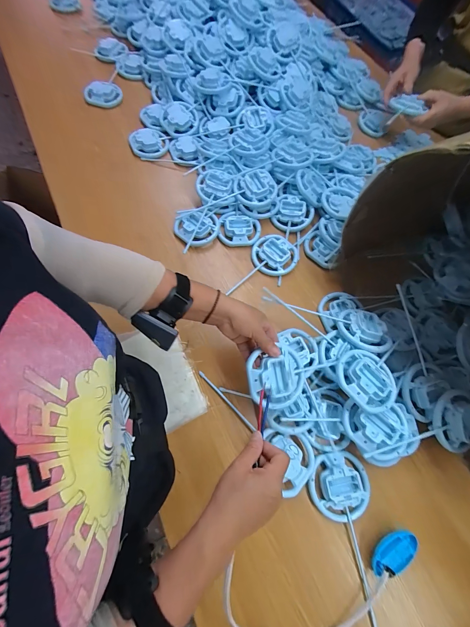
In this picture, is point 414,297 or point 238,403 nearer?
point 238,403

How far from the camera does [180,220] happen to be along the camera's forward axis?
0.644 m

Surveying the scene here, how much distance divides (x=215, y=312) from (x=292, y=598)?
0.428 meters

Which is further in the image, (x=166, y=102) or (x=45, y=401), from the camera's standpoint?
(x=166, y=102)

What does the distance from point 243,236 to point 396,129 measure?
2.173ft

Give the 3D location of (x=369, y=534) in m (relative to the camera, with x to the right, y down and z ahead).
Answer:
(0.218, 0.358, 0.461)

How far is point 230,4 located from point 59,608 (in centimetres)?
128.8

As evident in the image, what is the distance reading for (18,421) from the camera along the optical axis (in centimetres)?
14.7

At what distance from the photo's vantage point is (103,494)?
166 mm

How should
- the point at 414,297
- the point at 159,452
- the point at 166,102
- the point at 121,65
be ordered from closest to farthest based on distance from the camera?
the point at 159,452, the point at 414,297, the point at 166,102, the point at 121,65

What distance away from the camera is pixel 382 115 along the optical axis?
879 mm

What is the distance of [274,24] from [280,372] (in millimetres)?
1029

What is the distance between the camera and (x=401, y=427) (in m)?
0.456

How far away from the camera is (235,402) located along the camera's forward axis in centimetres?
51.2

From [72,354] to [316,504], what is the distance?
0.463 meters

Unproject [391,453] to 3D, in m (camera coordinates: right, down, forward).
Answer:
(0.243, 0.218, 0.440)

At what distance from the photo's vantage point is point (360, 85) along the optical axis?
2.968 feet

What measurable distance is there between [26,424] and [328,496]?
0.465 metres

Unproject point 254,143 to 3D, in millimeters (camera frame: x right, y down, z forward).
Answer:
(50, -445, 694)

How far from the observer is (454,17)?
0.757m

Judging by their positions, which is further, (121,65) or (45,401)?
(121,65)

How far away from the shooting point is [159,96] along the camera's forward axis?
0.868m

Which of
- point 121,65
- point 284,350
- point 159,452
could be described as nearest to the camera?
point 159,452
